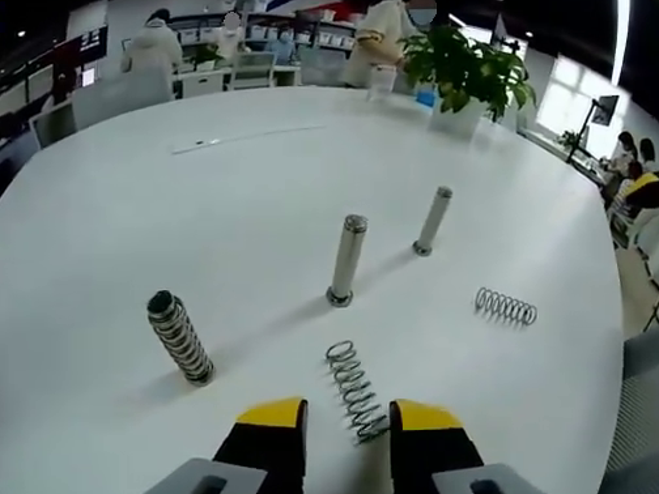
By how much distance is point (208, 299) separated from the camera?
0.160 meters

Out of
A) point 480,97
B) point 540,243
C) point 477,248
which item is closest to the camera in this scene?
point 477,248

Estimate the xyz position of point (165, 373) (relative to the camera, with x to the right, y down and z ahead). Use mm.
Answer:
(-90, 64, 118)

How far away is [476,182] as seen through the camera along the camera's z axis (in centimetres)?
38.9

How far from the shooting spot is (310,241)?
21.6 centimetres

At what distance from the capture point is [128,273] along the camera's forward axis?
0.545ft

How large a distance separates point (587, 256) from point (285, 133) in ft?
1.713

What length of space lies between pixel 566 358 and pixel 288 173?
33.3 centimetres

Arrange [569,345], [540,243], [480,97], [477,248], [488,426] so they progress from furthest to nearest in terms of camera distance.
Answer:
[480,97] → [540,243] → [477,248] → [569,345] → [488,426]

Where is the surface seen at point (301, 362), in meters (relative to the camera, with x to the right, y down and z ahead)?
(-0.016, 0.060, 0.135)

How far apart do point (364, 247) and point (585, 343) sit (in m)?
0.223

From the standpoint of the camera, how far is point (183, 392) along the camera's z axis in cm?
11.2

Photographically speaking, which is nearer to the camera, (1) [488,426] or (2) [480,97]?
(1) [488,426]

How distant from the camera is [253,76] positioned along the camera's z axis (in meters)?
2.449

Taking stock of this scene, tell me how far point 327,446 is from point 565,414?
0.160 m

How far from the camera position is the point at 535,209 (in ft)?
1.189

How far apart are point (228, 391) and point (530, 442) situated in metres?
0.172

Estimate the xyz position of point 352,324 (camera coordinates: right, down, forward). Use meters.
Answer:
(0.013, 0.046, 0.158)

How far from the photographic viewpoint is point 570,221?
0.374m

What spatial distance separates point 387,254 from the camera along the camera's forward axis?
215mm

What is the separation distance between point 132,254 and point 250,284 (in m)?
0.110

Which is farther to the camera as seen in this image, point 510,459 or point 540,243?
point 540,243

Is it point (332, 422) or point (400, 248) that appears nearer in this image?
point (332, 422)
